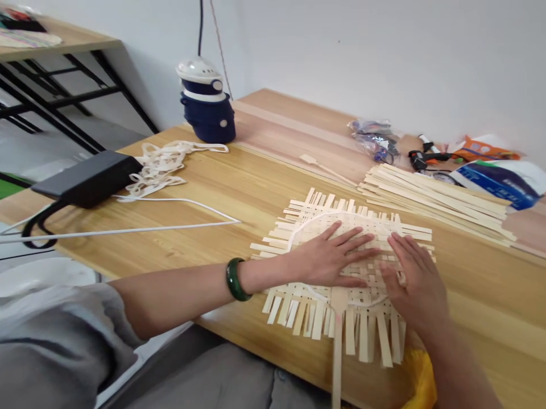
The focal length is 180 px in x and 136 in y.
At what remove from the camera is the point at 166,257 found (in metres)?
0.314

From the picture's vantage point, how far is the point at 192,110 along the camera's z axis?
0.390 metres

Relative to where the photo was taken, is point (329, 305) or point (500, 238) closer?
point (329, 305)

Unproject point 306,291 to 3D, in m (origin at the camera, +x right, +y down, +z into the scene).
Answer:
(0.051, 0.176, 0.266)

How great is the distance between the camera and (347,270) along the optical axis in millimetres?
283

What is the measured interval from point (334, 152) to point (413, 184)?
0.744 feet

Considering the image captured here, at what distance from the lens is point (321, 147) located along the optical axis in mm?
482

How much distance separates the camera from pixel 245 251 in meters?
0.314

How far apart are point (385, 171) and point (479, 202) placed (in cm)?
23.4

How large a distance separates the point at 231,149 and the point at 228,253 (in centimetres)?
33.5

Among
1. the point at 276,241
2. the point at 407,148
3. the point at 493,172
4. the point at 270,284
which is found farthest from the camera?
the point at 407,148

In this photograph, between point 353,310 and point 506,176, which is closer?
point 353,310

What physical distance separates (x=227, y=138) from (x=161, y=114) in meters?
1.096

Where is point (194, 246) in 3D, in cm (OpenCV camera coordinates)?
(-12.6, 9.3, 32.4)

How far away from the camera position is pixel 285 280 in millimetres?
238

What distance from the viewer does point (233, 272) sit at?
0.227 m

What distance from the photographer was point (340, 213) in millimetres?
349

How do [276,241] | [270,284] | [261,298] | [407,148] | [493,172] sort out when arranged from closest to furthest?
[270,284], [261,298], [276,241], [493,172], [407,148]

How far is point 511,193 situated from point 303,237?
510 mm

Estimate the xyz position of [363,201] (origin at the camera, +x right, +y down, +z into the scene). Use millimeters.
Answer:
(201, -8, 371)

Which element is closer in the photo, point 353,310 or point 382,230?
point 353,310

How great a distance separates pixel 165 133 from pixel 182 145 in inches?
3.63

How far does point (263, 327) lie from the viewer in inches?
9.63
